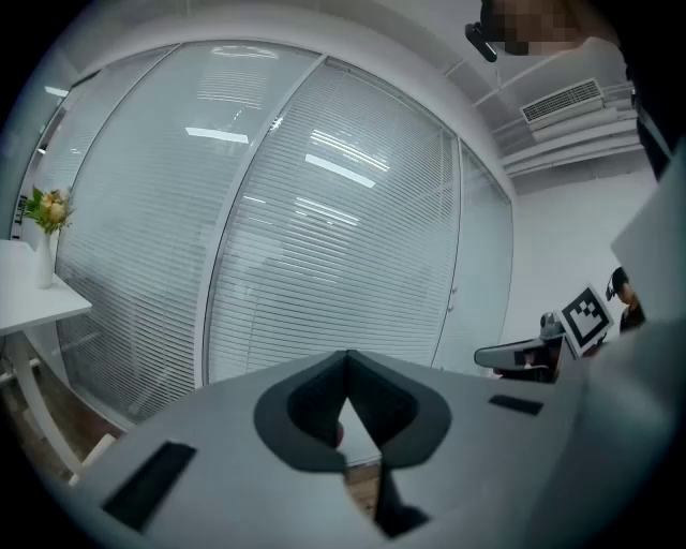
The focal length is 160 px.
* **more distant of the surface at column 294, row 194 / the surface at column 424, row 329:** The surface at column 424, row 329
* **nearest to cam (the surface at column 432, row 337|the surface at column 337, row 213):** The surface at column 337, row 213
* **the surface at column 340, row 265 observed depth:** 506 mm
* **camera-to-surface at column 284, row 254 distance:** 439 mm
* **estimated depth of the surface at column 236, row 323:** 392 mm
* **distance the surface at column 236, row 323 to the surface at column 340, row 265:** 351 mm
